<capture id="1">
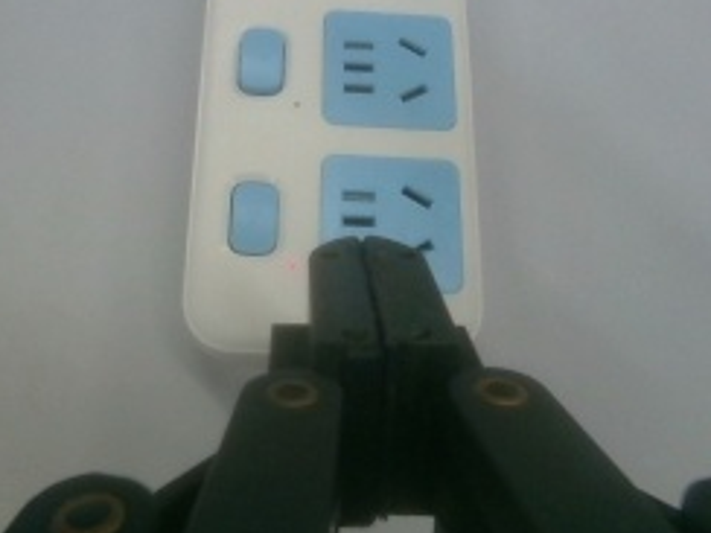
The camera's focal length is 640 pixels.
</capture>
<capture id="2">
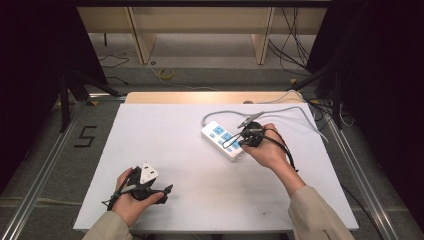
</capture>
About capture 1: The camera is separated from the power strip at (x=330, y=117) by 15.9 centimetres.
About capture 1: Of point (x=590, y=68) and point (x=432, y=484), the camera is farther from point (x=590, y=68).
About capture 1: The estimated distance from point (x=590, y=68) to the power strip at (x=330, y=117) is 9.7 centimetres.
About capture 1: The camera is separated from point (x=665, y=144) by 20.3 centimetres.
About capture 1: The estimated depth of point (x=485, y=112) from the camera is 19.7 centimetres.
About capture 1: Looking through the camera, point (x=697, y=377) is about 18.6 centimetres away.
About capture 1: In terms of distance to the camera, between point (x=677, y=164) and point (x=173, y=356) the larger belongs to point (x=677, y=164).
